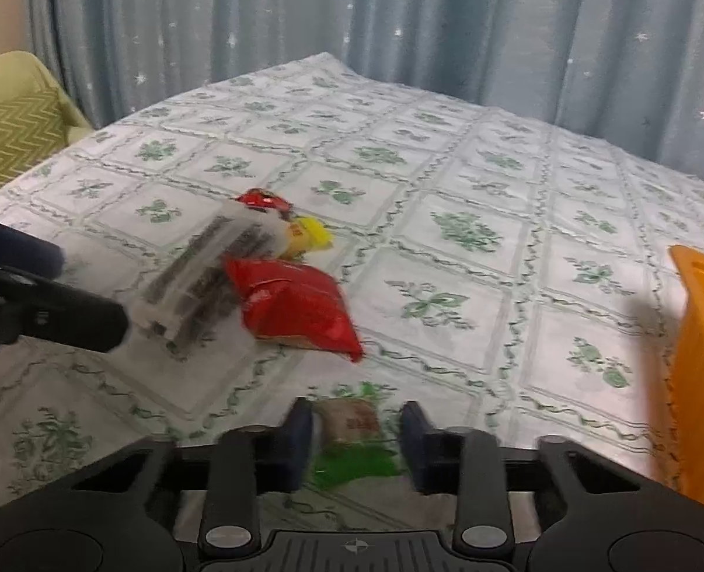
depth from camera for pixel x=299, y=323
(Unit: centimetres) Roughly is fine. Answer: Around 18 centimetres.
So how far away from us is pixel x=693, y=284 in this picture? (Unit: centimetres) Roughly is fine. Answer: Around 16 centimetres.
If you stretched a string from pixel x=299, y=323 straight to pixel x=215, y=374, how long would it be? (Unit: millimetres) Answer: Around 44 millimetres.
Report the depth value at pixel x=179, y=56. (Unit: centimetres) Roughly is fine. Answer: Around 87 centimetres.
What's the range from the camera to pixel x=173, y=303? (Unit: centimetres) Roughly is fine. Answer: Around 19 centimetres.
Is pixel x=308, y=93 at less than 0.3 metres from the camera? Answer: No.
